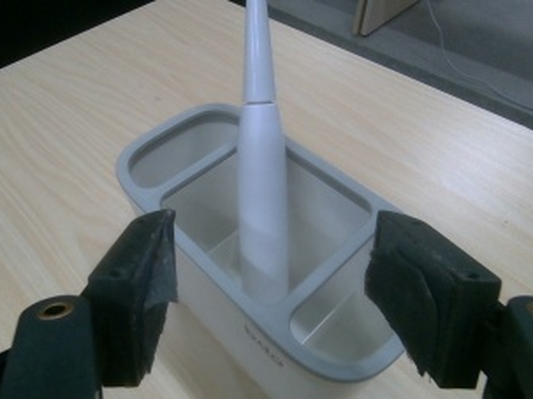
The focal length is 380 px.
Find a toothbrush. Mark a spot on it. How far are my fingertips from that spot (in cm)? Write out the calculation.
Where the fingertips would meet: at (268, 233), depth ≈ 11.2 cm
Toothbrush: at (261, 176), depth ≈ 17.6 cm
Forward = object depth - fingertip depth = 17.6 - 11.2 = 6.4 cm
Right of the fingertips ≈ 0.2 cm
Down from the fingertips ≈ -2.2 cm
Straight-line distance = √(forward² + right² + down²) = √(6.4² + 0.2² + (-2.2)²) = 6.8 cm
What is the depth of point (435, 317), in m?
0.07
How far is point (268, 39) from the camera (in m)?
0.17
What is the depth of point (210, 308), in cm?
18.7
